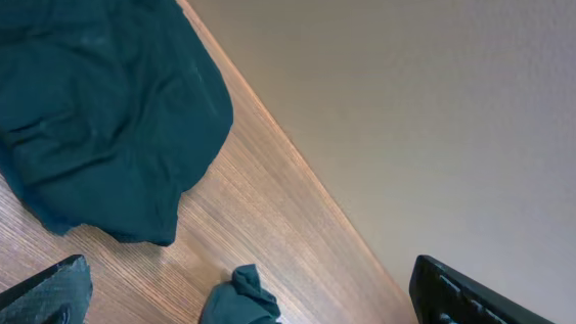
How far must I translate sideways so my jaws align with the garment at (74, 73)?
left: 0.160 meters
The garment at (74, 73) — how far ahead of the fingertips along the approach axis?
0.227 meters
